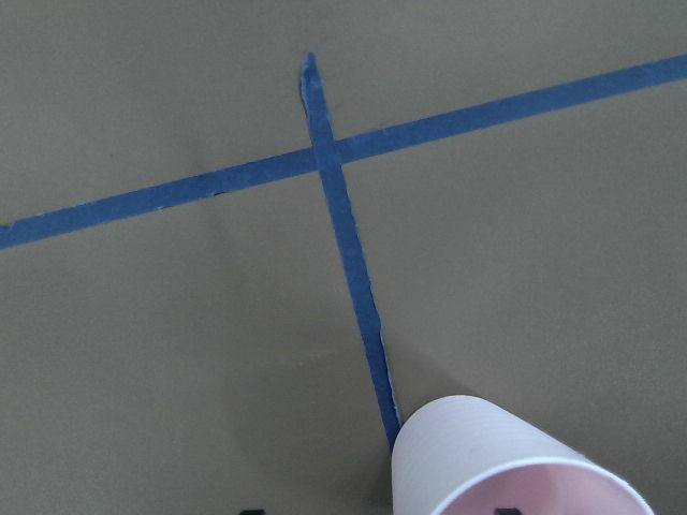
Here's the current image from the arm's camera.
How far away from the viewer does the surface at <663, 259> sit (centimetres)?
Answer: About 22.1 cm.
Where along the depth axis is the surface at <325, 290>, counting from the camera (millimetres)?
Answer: It's roughly 216 mm from the lens.
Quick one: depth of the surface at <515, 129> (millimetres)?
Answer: 215 mm, roughly.
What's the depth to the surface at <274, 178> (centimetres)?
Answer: Maybe 21.2 cm.
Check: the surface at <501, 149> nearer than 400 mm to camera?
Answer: yep
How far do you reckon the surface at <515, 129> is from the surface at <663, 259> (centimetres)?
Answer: About 8.9 cm, straight-line.
